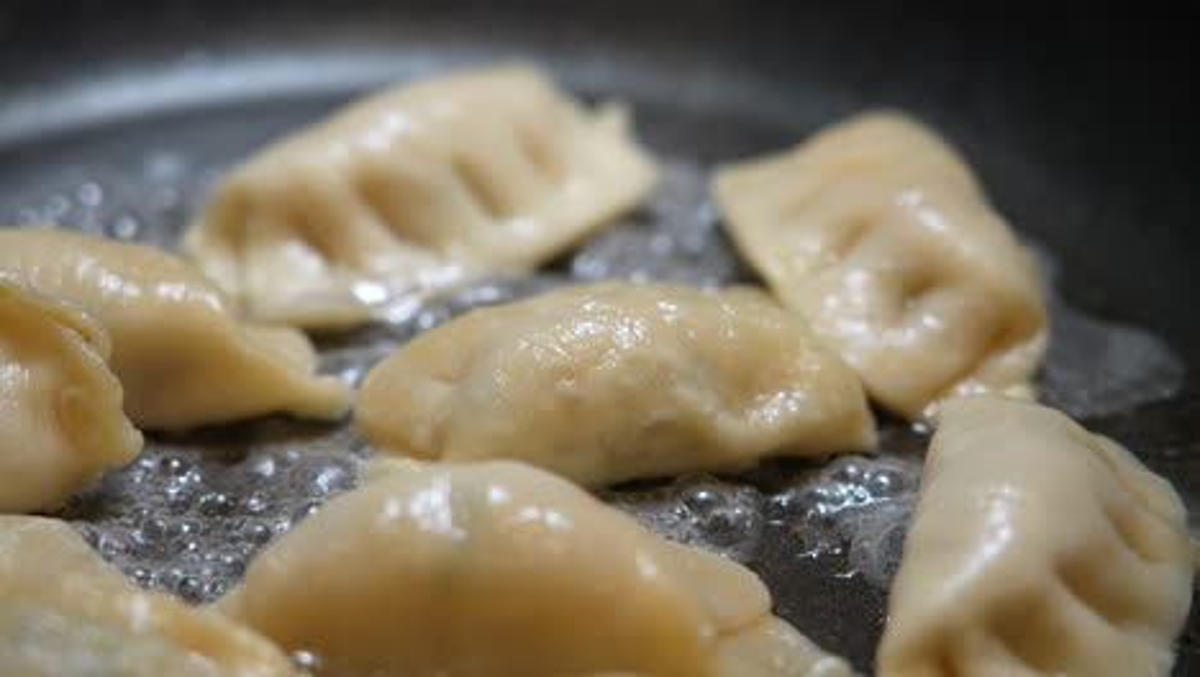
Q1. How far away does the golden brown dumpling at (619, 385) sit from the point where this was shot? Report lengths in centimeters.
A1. 31.8 cm

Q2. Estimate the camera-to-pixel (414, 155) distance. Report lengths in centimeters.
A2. 38.1 cm

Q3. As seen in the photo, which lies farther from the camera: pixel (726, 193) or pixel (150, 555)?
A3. pixel (726, 193)

